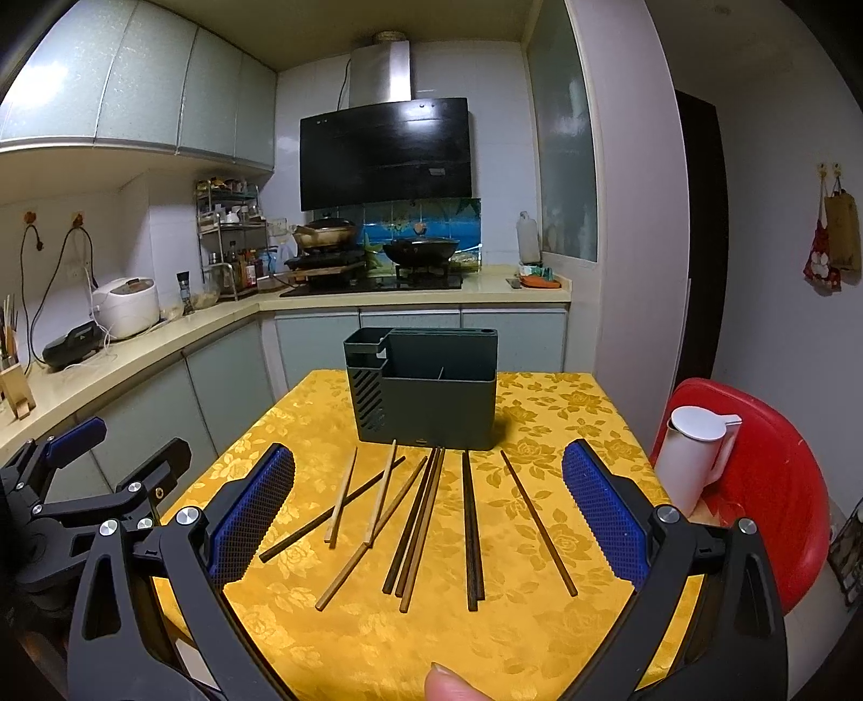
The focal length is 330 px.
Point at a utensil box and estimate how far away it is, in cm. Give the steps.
Pixel: (420, 385)
Edges: (350, 386), (495, 390)
Apparent span = √((495 − 350)² + (390 − 386)²) = 145 px
Physical span ≈ 20.7 cm
Depth = focal length × physical span ÷ apparent span = 330 × 20.7 ÷ 145 = 47.1 cm
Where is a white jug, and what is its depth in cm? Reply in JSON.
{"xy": [699, 439], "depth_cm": 44.9}
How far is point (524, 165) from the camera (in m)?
1.43
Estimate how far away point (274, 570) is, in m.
0.27
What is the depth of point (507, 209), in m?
1.52
